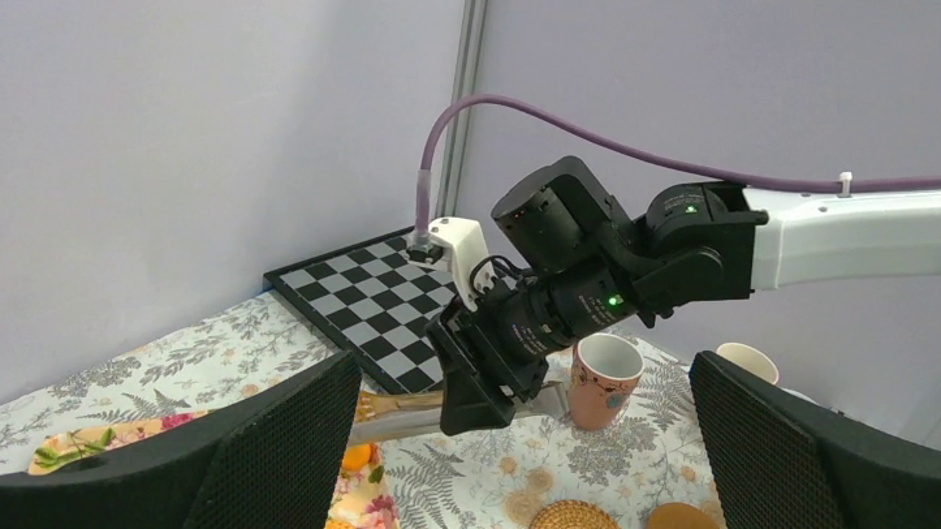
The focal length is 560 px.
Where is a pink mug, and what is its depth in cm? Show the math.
Position in the image: (603, 381)
Edge pixels: (570, 378), (635, 387)
Apparent size = √((635 - 570)² + (387 - 378)²) = 66 px
Real size ≈ 7.5 cm
Depth = focal length · real size / apparent size = 560 · 7.5 / 66 = 63.6 cm
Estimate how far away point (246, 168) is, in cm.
66.9
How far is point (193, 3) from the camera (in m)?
0.54
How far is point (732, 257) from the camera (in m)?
0.35
